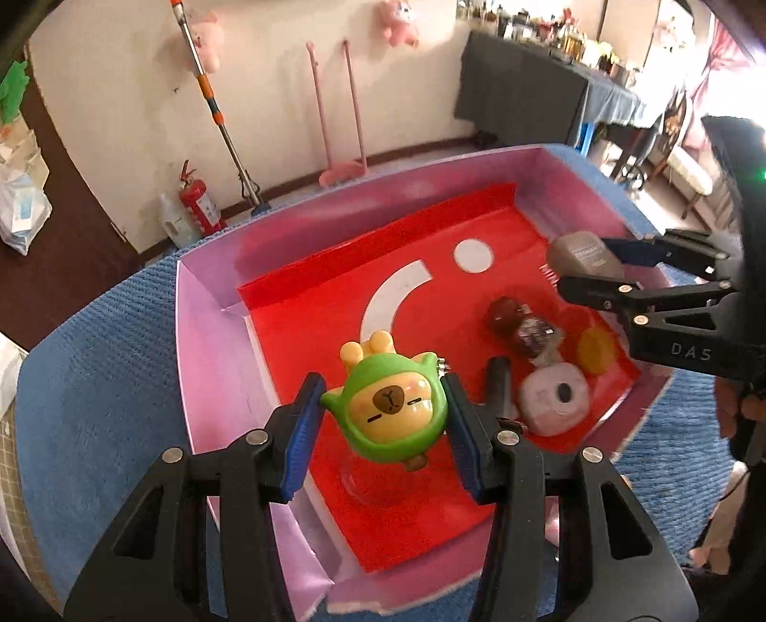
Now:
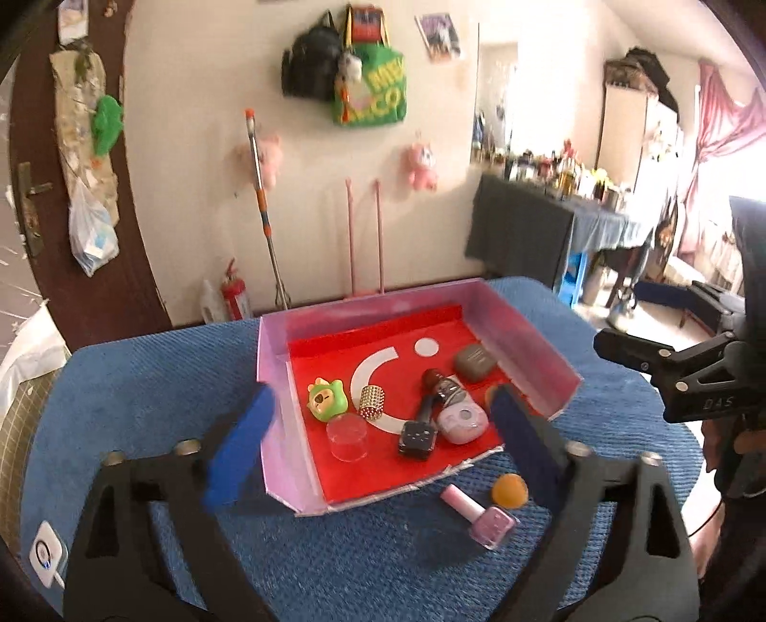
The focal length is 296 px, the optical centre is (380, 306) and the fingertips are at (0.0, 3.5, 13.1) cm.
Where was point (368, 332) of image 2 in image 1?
[375, 240]
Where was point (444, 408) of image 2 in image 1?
[529, 373]
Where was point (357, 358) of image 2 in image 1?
[365, 289]
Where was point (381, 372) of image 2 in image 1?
[409, 309]
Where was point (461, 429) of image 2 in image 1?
[554, 417]
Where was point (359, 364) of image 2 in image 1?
[371, 300]
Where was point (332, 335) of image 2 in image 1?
[316, 255]
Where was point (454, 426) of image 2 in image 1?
[545, 411]
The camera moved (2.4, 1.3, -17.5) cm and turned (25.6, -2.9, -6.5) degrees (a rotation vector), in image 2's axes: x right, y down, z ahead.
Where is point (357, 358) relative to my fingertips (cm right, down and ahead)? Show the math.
Match in image 1: (365, 289)
Lens distortion: small
With the camera's turn undone = (365, 289) rotated by (-25.6, 2.9, 6.5) degrees = (374, 426)
Parallax in y = 426 - 358 = 68 px
Pixels from centre = 426 - 306 = 120 px
Depth = (focal length × move down - pixels from centre × move ahead) / parallax = (296 × 1.3 - 120 × (-17.5)) / 68 = (384.8 - (-2100)) / 68 = 2484.8 / 68 = 36.5 cm
Right of the camera ≈ -2.9 cm
Down from the camera ≈ 6.6 cm
Offset = (right, down, depth) - fingertips = (-2.9, 6.6, 36.5) - (0.0, 3.5, 13.1) = (-2.9, 3.1, 23.4) cm
If I closed now, would that point be between the fingertips? no
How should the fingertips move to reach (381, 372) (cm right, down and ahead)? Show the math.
Match in image 1: (409, 309)
Lens distortion: small
With the camera's turn undone = (409, 309) rotated by (-25.6, 2.9, 6.5) degrees = (420, 457)
Parallax in y = 457 - 372 = 85 px
Pixels from centre = 457 - 306 = 151 px
Depth = (focal length × move down - pixels from centre × move ahead) / parallax = (296 × 1.3 - 151 × (-17.5)) / 85 = (384.8 - (-2642.5)) / 85 = 3027.3 / 85 = 35.6 cm
Right of the camera ≈ 0.1 cm
Down from the camera ≈ 8.1 cm
Offset = (right, down, depth) - fingertips = (0.1, 8.1, 35.6) - (0.0, 3.5, 13.1) = (0.1, 4.6, 22.5) cm
If I closed now, would that point be between the fingertips? no
